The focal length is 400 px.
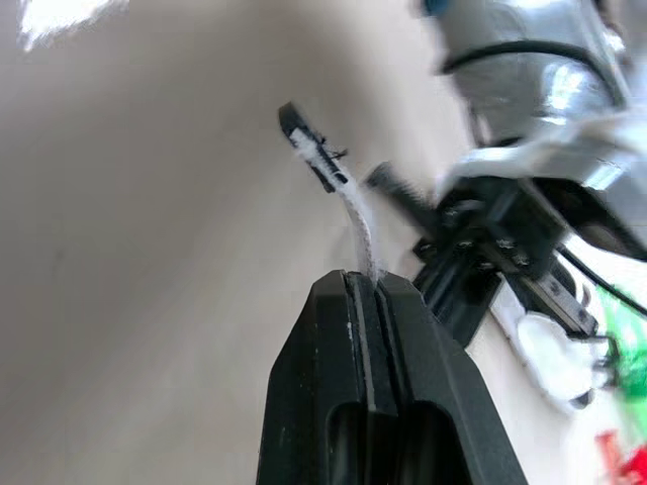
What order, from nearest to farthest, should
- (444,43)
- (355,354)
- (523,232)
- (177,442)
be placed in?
(355,354), (177,442), (523,232), (444,43)

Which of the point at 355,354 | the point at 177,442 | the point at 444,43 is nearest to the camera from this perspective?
the point at 355,354

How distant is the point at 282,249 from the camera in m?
0.174

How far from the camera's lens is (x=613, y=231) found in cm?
13.0

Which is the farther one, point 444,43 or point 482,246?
point 444,43

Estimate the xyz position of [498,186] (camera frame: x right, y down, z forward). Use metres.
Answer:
(0.073, -0.024, 0.166)

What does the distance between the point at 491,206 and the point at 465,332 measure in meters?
0.055

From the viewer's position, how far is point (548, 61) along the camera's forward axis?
0.196m

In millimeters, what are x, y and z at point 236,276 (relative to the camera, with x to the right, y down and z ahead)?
(-34, 13, 152)

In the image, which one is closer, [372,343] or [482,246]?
[372,343]

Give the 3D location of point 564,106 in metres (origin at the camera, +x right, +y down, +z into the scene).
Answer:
(0.121, -0.069, 0.197)

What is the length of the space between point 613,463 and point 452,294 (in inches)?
16.86

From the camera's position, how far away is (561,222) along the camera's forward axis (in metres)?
0.158

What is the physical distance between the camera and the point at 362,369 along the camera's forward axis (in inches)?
2.46

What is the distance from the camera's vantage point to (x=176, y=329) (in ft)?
0.417

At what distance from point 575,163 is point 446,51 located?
125mm

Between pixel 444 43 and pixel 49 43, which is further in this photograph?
pixel 444 43

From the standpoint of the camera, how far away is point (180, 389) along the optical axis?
122 millimetres

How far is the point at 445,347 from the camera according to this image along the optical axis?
0.218 feet

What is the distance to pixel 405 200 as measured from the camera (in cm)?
18.6

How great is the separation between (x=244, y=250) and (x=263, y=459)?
11.0 centimetres

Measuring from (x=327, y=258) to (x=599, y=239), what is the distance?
4.39 inches
